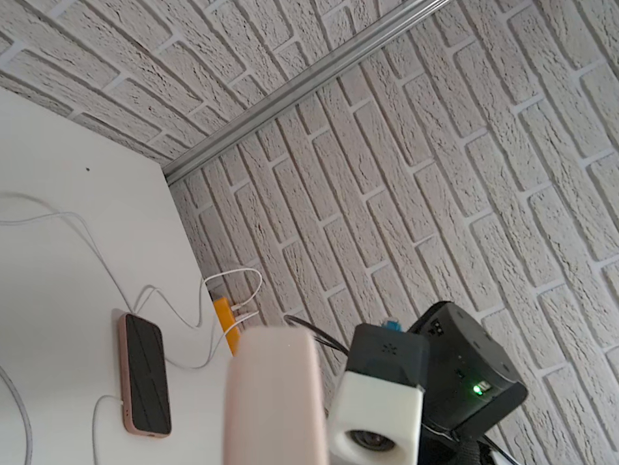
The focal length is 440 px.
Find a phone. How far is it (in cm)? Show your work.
Pixel: (146, 390)
Edges: (139, 317), (148, 435)
Apparent size = sqrt((148 - 139)**2 + (435 - 317)**2) = 118 px
Actual size ~ 14.3 cm
Depth = focal length * actual size / apparent size = 440 * 14.3 / 118 = 53.3 cm
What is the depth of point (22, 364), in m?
0.418
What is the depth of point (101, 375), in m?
0.501
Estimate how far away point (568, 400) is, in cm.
69.3
